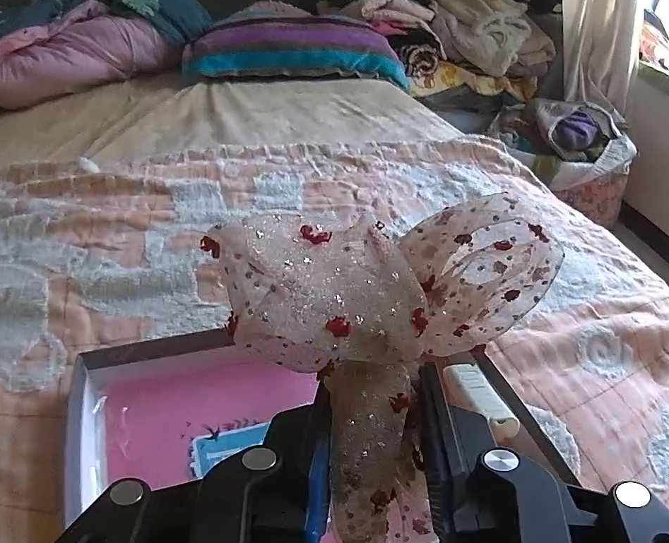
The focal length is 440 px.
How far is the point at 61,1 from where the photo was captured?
915mm

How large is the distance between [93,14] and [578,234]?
1.31 metres

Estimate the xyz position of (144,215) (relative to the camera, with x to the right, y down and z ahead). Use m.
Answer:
(-0.233, -0.067, 0.494)

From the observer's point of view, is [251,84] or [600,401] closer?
[600,401]

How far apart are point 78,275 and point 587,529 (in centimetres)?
46.1

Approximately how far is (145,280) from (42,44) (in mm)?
986

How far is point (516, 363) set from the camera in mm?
348

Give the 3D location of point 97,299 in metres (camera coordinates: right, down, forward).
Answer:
(-0.230, 0.026, 0.376)

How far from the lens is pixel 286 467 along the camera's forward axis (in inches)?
3.04

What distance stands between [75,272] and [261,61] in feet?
2.69

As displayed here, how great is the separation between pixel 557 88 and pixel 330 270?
1.90 m

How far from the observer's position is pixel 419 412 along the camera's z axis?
0.308ft

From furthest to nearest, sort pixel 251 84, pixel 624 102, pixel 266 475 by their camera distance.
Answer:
pixel 624 102, pixel 251 84, pixel 266 475

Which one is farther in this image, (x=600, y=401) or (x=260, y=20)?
(x=260, y=20)

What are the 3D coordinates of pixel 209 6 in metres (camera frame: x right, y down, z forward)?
(-0.554, -1.113, 1.542)

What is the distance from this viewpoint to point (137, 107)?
0.86 m

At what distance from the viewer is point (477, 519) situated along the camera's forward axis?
0.06 meters

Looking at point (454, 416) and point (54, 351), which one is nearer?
point (454, 416)

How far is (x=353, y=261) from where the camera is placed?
9.7 cm

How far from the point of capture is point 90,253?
0.43 m

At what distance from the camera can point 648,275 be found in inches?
18.58

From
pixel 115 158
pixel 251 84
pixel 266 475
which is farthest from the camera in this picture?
pixel 251 84

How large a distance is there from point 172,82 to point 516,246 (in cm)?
114.8
